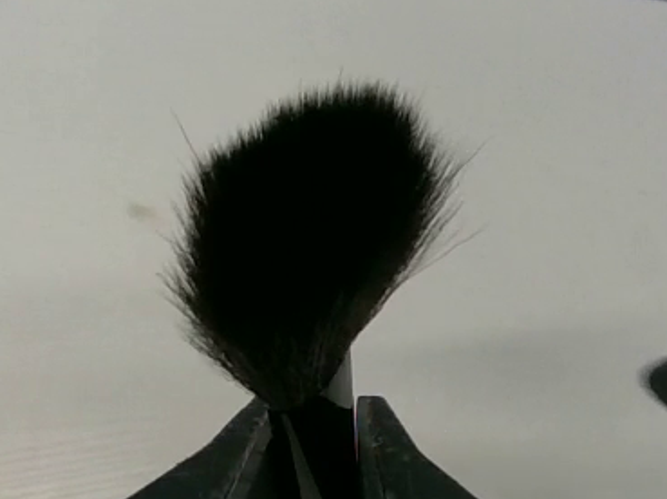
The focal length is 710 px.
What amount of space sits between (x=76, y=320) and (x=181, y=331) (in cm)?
6.0

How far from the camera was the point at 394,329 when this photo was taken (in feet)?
1.572

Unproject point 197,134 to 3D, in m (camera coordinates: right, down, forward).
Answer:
(-0.092, -0.077, 0.497)

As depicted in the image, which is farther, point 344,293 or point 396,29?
point 396,29

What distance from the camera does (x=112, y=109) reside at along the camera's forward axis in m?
0.482

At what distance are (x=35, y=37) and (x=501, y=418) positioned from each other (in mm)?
405

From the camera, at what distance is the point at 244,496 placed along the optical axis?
0.087 meters

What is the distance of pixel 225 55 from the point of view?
0.539m

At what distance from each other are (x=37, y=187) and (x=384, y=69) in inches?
11.48

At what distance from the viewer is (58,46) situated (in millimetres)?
490

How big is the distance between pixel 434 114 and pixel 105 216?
282mm

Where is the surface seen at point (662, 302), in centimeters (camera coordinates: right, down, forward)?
(27.9, 4.5, 58.7)

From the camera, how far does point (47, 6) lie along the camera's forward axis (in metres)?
0.502

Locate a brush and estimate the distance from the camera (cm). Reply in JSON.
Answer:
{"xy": [306, 235], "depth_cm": 9.5}

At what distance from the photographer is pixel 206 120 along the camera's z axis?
50.5cm

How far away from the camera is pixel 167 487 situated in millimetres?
90

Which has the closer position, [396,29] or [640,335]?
[640,335]

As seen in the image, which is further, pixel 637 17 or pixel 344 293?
pixel 637 17
